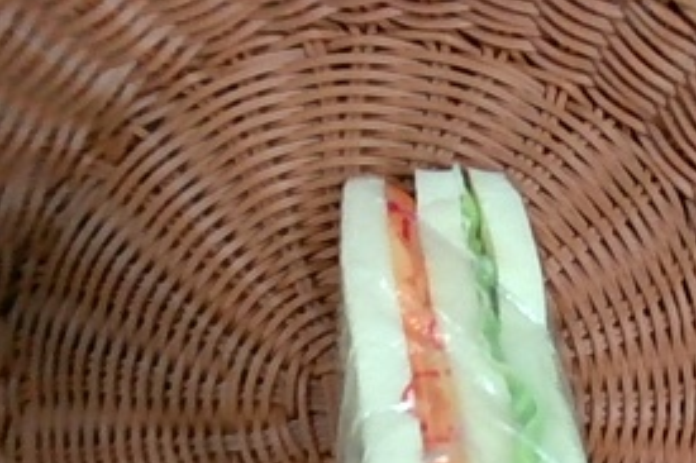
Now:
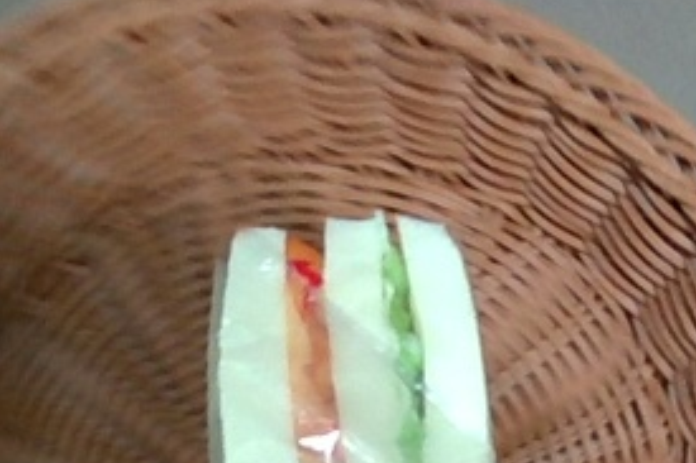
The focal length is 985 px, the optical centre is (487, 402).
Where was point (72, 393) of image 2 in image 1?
[135, 257]
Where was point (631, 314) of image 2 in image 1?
[685, 197]
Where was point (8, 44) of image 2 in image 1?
out of view
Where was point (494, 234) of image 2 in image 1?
[558, 113]
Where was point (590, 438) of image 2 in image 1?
[643, 314]
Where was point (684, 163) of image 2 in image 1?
out of view
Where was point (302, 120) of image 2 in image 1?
out of view
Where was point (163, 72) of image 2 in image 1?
out of view
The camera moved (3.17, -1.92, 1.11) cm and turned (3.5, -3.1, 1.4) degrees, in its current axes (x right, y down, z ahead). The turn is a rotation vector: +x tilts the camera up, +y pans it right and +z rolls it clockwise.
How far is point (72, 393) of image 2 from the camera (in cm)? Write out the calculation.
Match in image 1: (135, 257)
Lens distortion: small
With the camera's turn undone = (135, 257) rotated by (-3.5, 3.1, -1.4) degrees = (194, 328)
Parallax in x = 194 - 72 = 122 px
Pixels from centre = 194 - 487 = -293 px
Depth = (focal length · move right - pixels from centre · move ahead) / parallax = (985 · 3.17 - (-293) · 1.11) / 122 = (3122.45 - (-325.23)) / 122 = 3447.68 / 122 = 28.3 cm
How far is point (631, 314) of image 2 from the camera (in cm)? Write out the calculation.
Match in image 1: (685, 197)
Lens distortion: small
With the camera's turn undone = (685, 197) rotated by (-3.5, 3.1, -1.4) degrees = (734, 252)
Parallax in x = 734 - 631 = 103 px
Pixels from centre = 734 - 487 = 247 px
Depth = (focal length · move right - pixels from centre · move ahead) / parallax = (985 · 3.17 - 247 · 1.11) / 103 = (3122.45 - 274.17) / 103 = 2848.28 / 103 = 27.7 cm
